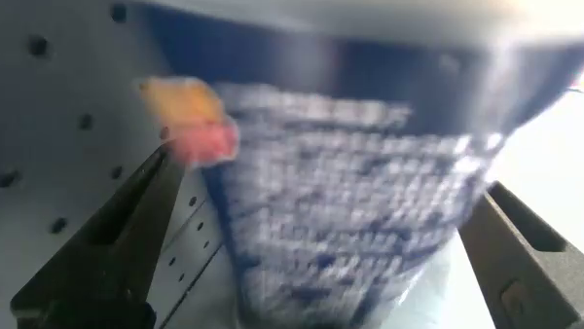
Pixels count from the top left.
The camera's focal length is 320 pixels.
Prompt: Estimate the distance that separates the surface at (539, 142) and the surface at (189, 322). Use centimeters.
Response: about 36.0 centimeters

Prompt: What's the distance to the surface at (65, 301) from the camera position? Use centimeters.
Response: about 6.4 centimeters

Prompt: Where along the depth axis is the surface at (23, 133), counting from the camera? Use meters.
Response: about 0.074 meters

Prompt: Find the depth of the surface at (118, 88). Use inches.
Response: about 3.7 inches

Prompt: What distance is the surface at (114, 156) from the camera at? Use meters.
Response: about 0.102 meters

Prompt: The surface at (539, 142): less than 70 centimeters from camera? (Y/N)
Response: Y

